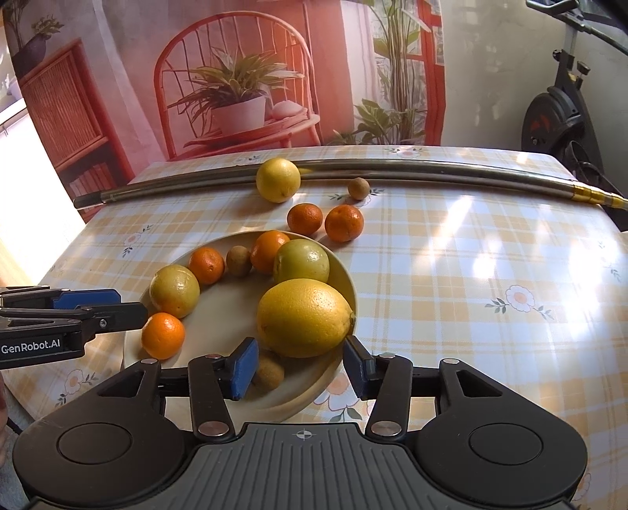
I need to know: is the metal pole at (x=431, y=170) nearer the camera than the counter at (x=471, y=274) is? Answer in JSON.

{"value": false}

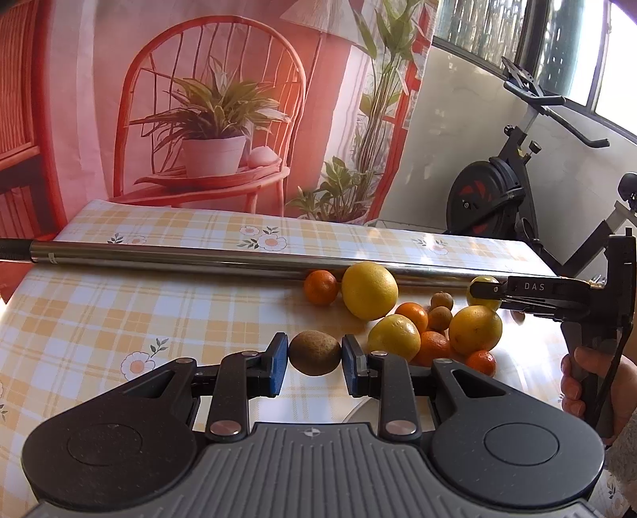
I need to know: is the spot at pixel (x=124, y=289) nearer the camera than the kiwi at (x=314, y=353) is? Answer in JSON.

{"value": false}

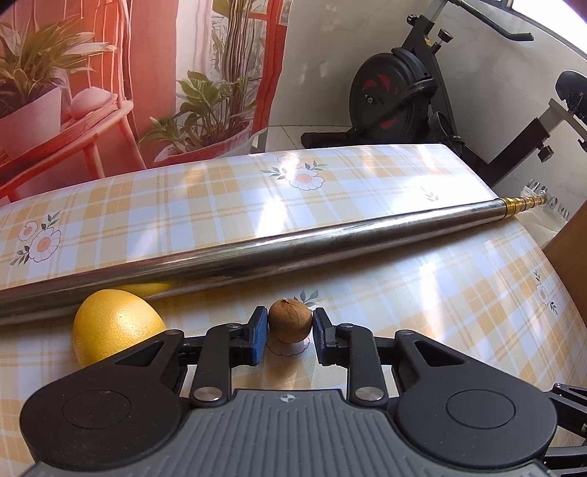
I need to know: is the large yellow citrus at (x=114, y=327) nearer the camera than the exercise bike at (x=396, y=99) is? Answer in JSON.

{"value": true}

